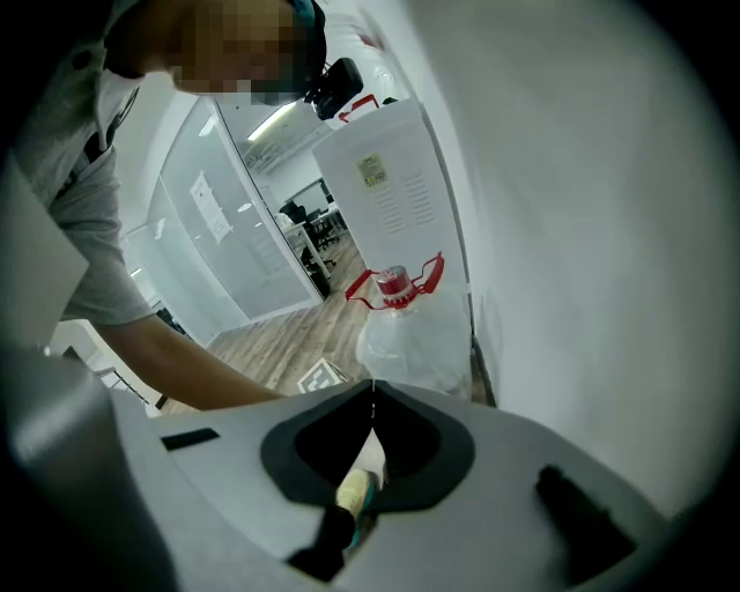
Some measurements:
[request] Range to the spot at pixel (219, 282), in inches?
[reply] Roughly 70.6 inches.
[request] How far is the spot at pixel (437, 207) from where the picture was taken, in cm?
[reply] 38.4 centimeters.
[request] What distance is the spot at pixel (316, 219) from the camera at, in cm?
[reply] 400.0 centimeters.
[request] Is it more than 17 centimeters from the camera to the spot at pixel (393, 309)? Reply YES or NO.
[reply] YES
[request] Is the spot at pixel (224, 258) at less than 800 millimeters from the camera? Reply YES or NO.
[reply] NO
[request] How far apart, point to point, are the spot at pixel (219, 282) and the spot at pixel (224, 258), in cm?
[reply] 47.6 centimeters or so.
